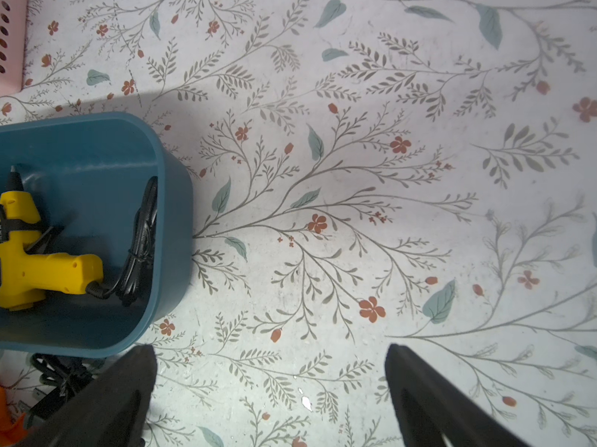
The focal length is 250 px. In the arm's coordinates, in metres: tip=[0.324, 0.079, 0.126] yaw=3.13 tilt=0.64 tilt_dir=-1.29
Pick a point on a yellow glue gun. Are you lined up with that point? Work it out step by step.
Yellow glue gun: at (28, 247)
Going straight down, the gripper lands at: (301, 305)
Error right in the image: about -0.261 m
Error up in the image: about 0.045 m
Image right, in the arm's axes = (cos(yaw), sin(yaw)) = (cos(3.13), sin(3.13)) = (-1.000, 0.012)
Image up, in the arm's axes = (-sin(yaw), cos(yaw)) = (-0.012, -1.000)
Move = error right * image right + error up * image up = -0.261 * (-1.000, 0.012) + 0.045 * (-0.012, -1.000) = (0.260, -0.048) m
Goal = tip + move = (0.324, 0.079) + (0.260, -0.048) = (0.584, 0.031) m
Length of the move = sqrt(0.260^2 + (-0.048)^2) = 0.264 m
Lined up (within 0.02 m)? 0.264 >= 0.02, so no
